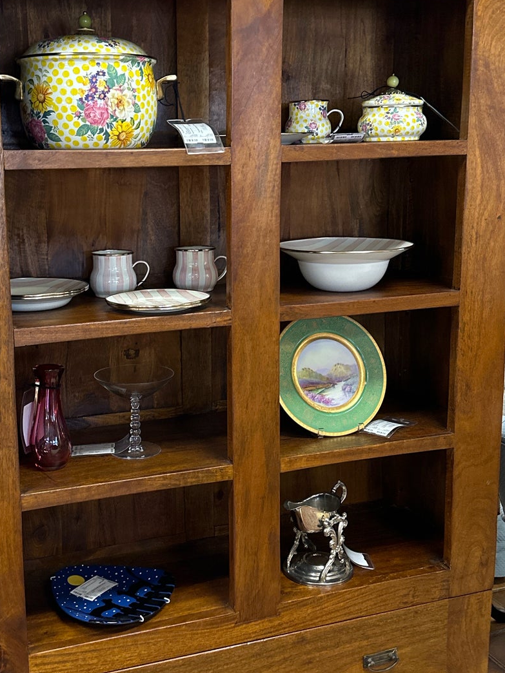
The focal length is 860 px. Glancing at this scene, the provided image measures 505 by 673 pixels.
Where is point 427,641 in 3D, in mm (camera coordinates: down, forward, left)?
(691, 2002, -395)

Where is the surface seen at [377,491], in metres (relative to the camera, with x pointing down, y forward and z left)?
(0.41, 2.34, -0.33)

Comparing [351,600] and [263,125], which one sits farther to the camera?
[351,600]

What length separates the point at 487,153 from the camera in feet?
5.99

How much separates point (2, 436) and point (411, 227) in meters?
1.13

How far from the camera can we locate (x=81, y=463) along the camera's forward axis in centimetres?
172

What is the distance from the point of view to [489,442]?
197 cm

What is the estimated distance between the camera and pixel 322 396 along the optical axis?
6.48ft

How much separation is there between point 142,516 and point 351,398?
0.58m

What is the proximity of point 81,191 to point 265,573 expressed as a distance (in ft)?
2.96

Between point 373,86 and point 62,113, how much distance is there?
843 millimetres

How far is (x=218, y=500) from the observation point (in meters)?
2.15

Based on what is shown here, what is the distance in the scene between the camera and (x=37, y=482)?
1.62m

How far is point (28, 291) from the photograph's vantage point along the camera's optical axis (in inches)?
66.8

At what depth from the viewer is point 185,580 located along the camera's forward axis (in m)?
1.93

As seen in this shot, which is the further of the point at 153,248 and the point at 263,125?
the point at 153,248

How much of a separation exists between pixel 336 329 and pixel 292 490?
18.1 inches

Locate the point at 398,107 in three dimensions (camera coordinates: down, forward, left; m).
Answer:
(-0.48, 1.82, -0.31)

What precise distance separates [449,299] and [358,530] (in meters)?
0.67

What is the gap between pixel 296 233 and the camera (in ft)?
6.79

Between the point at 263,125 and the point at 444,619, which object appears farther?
the point at 444,619
